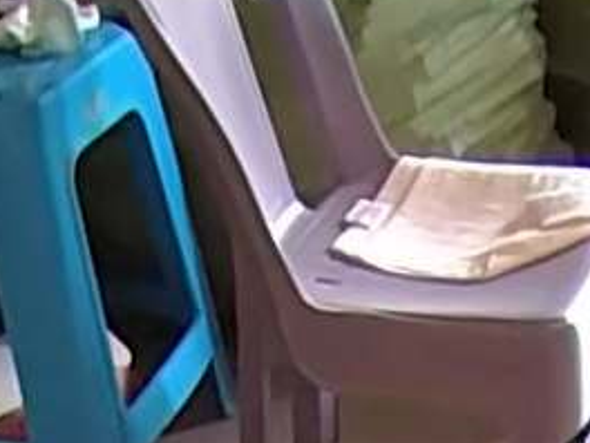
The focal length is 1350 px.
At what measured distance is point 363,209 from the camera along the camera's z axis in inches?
51.52

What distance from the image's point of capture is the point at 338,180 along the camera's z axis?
1472 mm

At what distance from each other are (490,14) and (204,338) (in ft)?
1.666

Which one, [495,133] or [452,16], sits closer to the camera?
[452,16]

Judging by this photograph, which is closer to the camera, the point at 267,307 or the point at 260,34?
the point at 267,307

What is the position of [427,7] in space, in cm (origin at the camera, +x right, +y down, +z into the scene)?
(14.8, -23.7, 149.6)

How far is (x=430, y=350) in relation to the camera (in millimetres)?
1103

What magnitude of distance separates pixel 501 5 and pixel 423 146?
0.711 ft

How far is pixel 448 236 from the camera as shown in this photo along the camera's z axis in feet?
4.201

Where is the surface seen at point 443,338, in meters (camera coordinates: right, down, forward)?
(0.120, 0.095, 1.087)

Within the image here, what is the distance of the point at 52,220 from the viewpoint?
1.209 meters

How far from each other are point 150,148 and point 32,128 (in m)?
0.182

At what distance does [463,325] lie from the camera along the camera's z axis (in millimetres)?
1089

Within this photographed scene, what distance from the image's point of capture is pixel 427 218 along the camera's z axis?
1282mm

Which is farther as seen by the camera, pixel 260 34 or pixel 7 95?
pixel 260 34

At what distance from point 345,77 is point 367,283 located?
0.241m

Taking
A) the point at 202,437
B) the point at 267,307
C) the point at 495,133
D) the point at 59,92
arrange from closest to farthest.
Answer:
the point at 267,307, the point at 59,92, the point at 202,437, the point at 495,133

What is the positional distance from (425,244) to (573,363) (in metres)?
0.237

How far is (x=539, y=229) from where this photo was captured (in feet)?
4.124

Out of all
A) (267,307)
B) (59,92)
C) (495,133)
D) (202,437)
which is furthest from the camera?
(495,133)

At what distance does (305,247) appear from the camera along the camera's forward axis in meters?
1.324

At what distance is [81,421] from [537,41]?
0.717 m

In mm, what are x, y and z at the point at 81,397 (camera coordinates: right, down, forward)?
(-202, 166, 1284)
